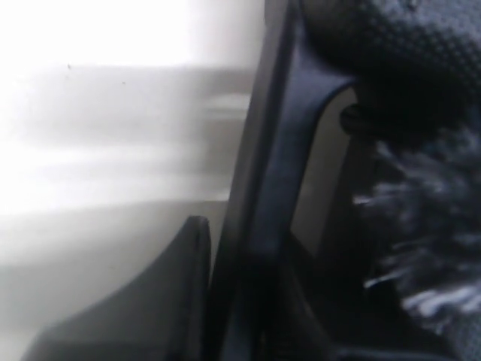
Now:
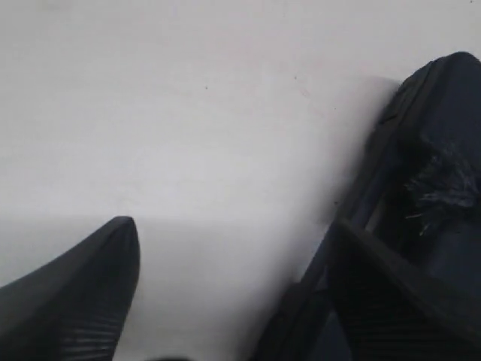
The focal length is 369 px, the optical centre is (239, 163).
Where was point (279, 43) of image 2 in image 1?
out of view
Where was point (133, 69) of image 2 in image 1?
out of view
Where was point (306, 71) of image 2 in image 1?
out of view
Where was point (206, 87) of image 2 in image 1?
out of view
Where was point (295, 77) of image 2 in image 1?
out of view
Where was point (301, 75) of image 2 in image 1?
out of view
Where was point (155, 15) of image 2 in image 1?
out of view
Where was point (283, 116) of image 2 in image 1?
out of view
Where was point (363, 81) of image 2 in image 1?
out of view
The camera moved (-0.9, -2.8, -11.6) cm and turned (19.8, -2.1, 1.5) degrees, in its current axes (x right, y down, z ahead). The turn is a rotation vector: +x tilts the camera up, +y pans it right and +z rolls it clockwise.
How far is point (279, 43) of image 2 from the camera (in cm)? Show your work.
Same point in image 1: out of view, so can't triangulate
Depth by eye ≈ 29.7 cm
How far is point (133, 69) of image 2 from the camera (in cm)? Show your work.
Same point in image 1: out of view, so can't triangulate
Depth by eye ≈ 26.2 cm
